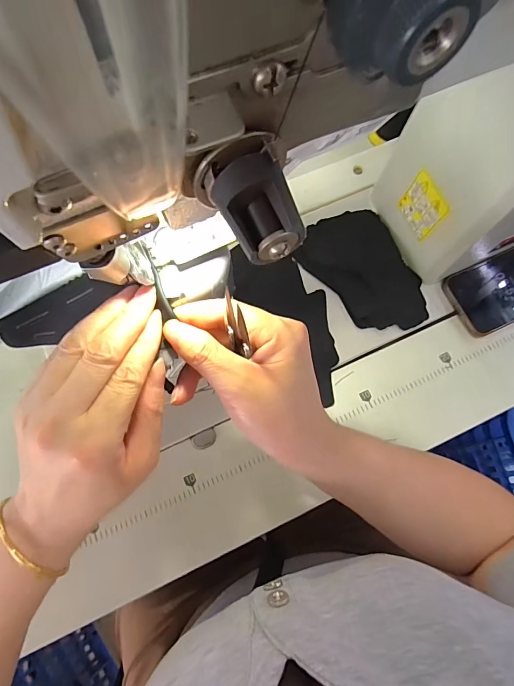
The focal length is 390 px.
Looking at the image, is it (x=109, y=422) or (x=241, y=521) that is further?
(x=241, y=521)

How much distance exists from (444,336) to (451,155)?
7.34 inches

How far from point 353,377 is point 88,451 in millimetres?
290

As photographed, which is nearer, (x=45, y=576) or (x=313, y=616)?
(x=313, y=616)

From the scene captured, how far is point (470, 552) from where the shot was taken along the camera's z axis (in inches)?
11.21

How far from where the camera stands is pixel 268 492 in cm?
36.9

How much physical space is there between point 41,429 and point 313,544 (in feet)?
1.134

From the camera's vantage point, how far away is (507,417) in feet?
1.834

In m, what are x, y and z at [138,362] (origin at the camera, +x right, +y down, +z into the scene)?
(-0.068, 0.011, 0.222)

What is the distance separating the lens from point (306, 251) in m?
0.434

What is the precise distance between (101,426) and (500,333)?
0.424 metres

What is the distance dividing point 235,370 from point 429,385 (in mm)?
273

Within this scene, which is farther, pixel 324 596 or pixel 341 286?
pixel 341 286

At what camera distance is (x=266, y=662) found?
0.588ft

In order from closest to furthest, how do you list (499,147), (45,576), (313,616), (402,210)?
(313,616) → (45,576) → (499,147) → (402,210)

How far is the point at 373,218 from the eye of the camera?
17.72 inches

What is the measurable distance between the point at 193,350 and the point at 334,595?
16.5cm

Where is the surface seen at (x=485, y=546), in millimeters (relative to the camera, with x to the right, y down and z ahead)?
(172, 154, 285)

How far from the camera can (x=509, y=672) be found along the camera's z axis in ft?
0.553

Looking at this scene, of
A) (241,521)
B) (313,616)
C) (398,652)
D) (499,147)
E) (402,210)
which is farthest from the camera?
(402,210)

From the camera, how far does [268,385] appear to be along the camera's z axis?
222 millimetres

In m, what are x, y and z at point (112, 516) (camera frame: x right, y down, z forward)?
(-0.140, 0.169, 0.371)

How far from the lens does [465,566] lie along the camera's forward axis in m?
0.291
